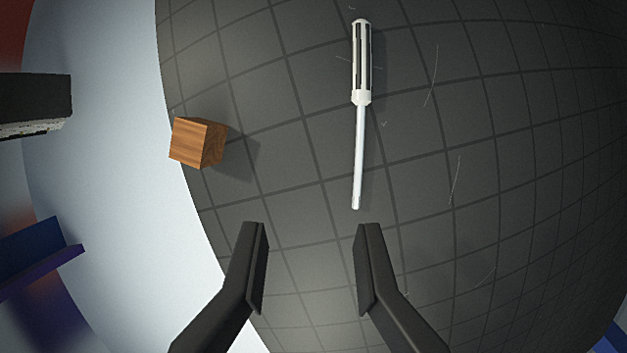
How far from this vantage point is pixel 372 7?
5.40 inches

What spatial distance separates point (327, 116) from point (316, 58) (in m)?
0.044

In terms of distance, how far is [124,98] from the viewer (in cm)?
90.7

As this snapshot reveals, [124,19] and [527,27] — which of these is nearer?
[527,27]

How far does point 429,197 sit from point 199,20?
0.248 metres

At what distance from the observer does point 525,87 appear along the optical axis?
0.129m

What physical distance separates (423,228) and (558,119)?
0.602 feet

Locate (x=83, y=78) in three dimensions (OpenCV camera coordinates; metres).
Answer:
(-1.631, -0.692, 0.934)

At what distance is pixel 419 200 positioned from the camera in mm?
163

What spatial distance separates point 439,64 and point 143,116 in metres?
1.241

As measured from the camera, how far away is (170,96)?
0.173m

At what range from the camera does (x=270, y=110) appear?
16.4 cm

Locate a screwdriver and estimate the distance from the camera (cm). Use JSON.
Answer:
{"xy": [361, 93], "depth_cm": 14.0}

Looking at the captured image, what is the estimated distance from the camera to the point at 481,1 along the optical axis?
0.118m

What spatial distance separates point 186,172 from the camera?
0.186m

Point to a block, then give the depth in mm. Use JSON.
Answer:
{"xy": [197, 141], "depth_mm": 144}

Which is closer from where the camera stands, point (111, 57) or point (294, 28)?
point (294, 28)

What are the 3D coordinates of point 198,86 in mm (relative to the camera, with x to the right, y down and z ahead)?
(-98, -76, 168)
